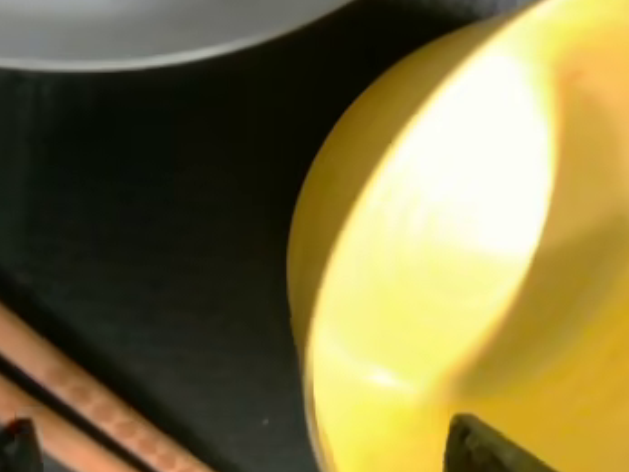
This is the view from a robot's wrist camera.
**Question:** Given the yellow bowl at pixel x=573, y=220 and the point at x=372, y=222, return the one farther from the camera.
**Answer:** yellow bowl at pixel x=573, y=220

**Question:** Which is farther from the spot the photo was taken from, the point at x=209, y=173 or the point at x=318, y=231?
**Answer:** point at x=209, y=173

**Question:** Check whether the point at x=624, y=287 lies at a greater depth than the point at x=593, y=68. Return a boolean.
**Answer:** true

